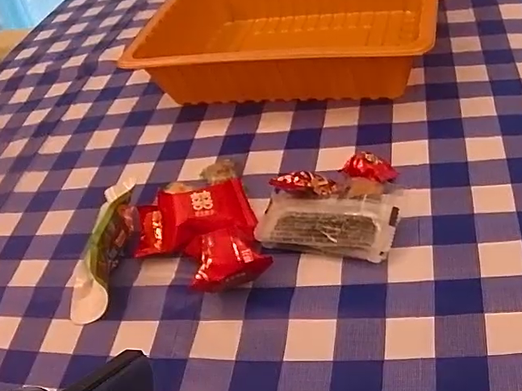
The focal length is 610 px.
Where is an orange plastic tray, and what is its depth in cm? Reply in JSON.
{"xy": [336, 23], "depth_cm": 60.9}
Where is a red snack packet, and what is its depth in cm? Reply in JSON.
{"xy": [362, 165], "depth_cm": 41.8}
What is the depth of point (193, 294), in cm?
37.1
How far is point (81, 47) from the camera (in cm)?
68.3
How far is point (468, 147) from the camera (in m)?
0.441
